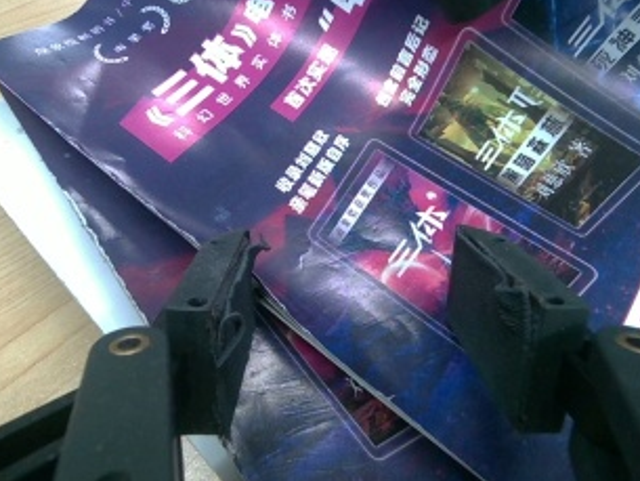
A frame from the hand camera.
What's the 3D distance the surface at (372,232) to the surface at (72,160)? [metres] Straight line: 0.087 m.
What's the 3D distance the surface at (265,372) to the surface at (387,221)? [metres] Straight line: 0.051 m.
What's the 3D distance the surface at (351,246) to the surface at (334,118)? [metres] Straight line: 0.050 m.
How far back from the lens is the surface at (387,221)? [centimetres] Roughly 12.3 cm.
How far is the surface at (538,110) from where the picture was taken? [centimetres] The surface at (538,110) sits about 15.8 cm away.
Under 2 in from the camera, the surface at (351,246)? nope
